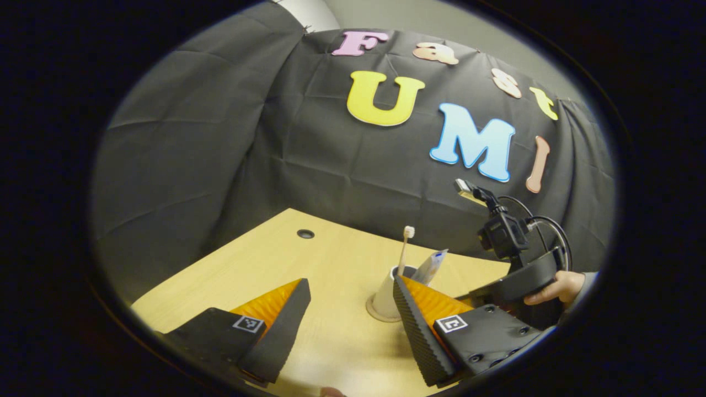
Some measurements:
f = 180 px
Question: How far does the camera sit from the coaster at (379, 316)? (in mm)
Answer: 300 mm

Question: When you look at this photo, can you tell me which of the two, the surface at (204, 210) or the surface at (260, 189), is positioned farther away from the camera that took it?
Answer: the surface at (260, 189)

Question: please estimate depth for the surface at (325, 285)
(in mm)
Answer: 368 mm

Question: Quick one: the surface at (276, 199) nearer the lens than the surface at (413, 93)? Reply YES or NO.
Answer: NO

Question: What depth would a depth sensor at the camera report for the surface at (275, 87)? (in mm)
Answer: 746 mm

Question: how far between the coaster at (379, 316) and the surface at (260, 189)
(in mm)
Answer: 889 mm

